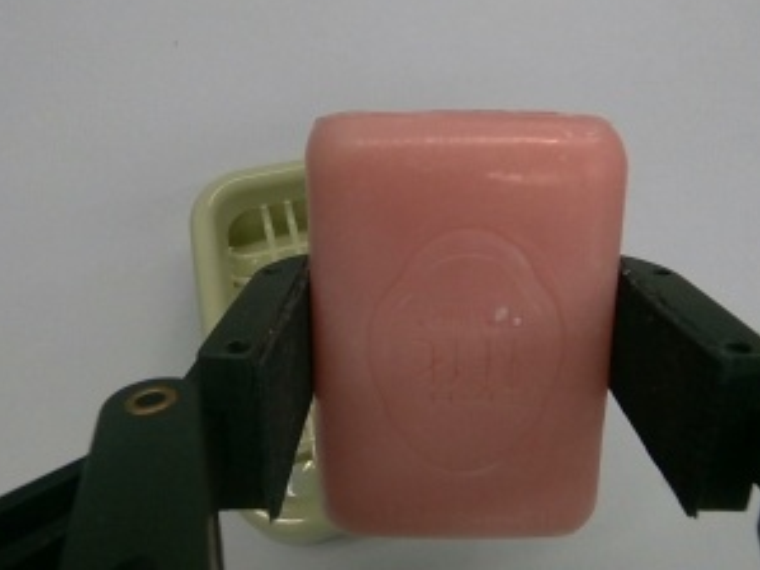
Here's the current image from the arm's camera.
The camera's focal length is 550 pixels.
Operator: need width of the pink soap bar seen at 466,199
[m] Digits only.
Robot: 0.047
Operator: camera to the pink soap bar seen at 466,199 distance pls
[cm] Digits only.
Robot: 8.2
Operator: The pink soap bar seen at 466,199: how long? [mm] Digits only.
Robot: 69
